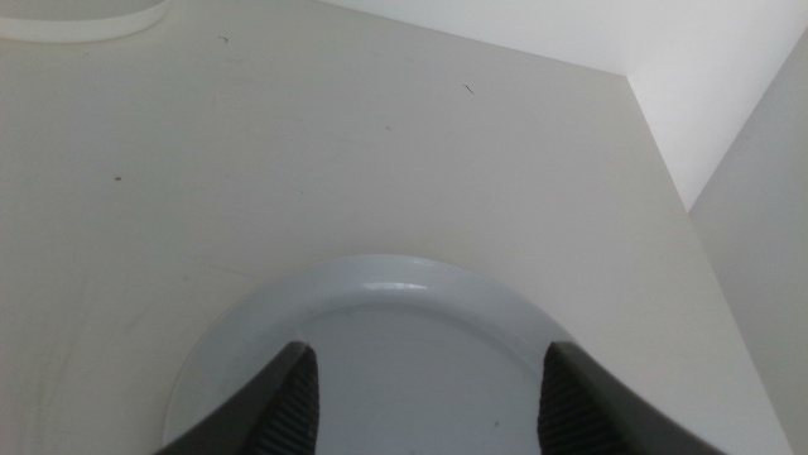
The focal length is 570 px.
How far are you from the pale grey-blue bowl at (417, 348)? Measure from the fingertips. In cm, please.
About 15.6 centimeters.
